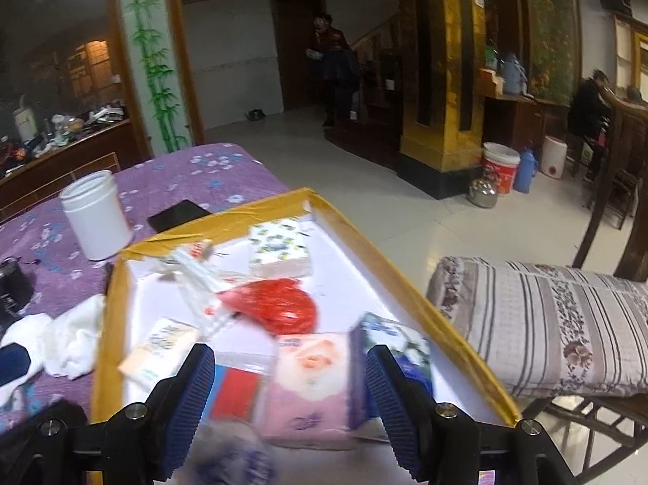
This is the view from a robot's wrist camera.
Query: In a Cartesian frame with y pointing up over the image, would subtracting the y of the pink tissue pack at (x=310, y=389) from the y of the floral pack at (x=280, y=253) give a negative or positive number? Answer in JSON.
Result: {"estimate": "positive"}
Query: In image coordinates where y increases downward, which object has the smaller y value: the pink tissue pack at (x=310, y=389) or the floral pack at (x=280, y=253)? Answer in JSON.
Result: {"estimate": "the floral pack"}
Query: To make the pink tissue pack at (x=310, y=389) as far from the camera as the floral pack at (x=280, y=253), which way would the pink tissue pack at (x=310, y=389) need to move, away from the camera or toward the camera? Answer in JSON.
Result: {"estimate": "away from the camera"}
